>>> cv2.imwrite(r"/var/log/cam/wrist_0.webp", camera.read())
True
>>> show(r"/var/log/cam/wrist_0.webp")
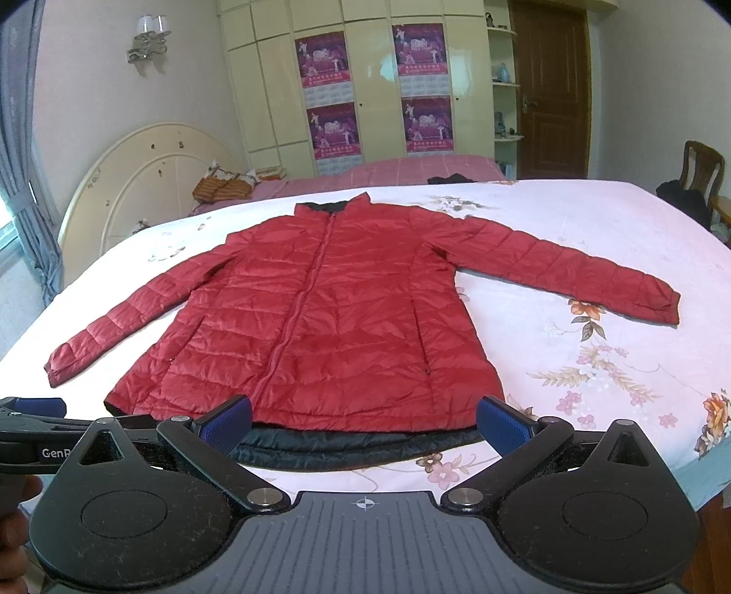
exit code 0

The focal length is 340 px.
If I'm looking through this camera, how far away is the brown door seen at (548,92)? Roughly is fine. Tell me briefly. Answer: 234 cm from the camera.
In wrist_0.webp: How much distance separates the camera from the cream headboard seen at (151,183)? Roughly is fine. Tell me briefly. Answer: Depth: 144 cm.
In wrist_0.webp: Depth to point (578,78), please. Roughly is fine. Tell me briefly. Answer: That's 219 cm.
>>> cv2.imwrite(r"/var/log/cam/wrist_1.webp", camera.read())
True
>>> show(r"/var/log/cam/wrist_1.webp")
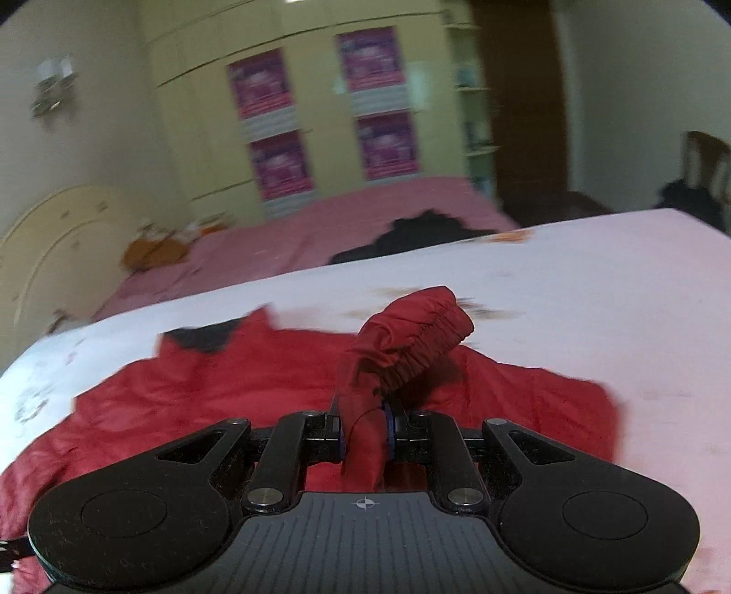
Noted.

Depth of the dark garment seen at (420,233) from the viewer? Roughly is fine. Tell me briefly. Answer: It's roughly 102 cm from the lens.
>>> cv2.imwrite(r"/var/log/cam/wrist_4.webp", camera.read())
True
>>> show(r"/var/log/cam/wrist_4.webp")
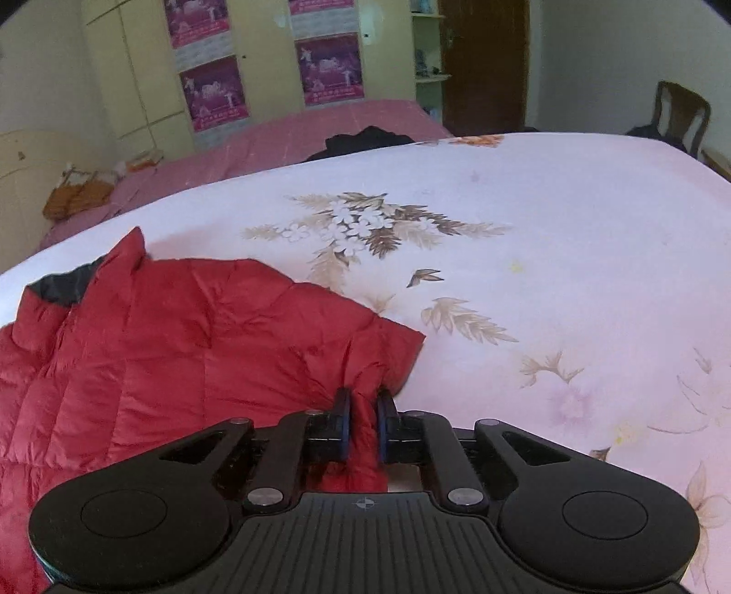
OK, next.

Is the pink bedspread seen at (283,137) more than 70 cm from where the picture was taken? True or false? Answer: True.
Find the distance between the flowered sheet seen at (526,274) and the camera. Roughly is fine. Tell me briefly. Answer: About 21 cm from the camera.
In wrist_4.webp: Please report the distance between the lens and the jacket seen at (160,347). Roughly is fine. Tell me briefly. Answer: 18 cm from the camera.
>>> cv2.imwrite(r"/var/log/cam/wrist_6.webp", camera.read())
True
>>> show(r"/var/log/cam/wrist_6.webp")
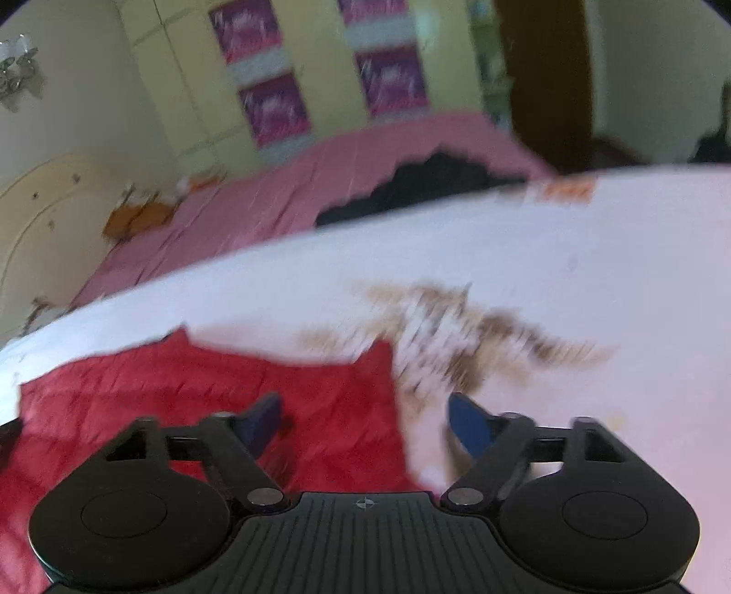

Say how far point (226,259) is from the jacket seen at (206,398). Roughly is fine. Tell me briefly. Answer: About 23 cm, straight-line.
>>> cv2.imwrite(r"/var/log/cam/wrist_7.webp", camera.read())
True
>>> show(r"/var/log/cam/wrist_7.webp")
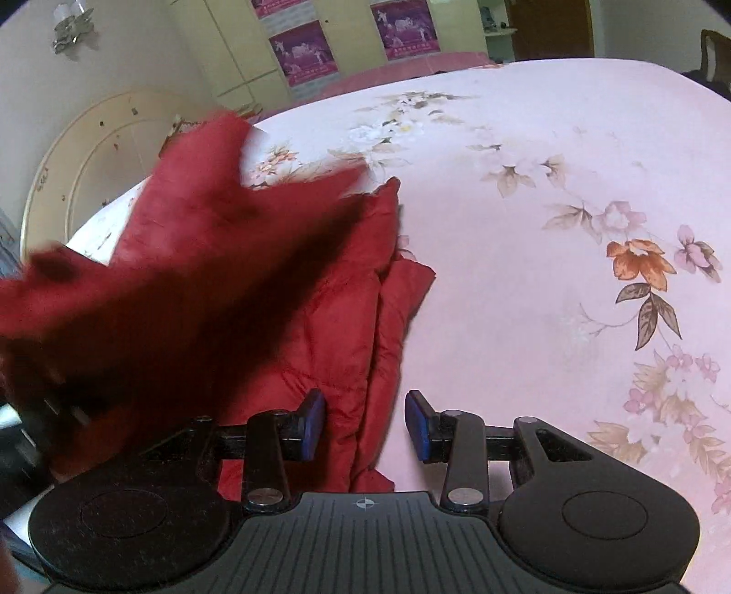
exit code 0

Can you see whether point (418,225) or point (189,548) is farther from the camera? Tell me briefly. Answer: The farther one is point (418,225).
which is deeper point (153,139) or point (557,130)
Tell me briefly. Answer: Point (153,139) is the farther one.
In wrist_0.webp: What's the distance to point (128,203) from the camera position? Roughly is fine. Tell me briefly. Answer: The camera is 129 cm from point (128,203).
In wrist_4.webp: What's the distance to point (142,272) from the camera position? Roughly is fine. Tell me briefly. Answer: About 22 cm from the camera.
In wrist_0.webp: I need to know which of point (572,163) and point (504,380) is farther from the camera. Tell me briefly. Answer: Point (572,163) is the more distant one.
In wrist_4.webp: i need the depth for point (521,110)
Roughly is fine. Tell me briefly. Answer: Roughly 244 cm.
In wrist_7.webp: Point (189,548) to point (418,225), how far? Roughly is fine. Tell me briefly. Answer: Around 27 cm.
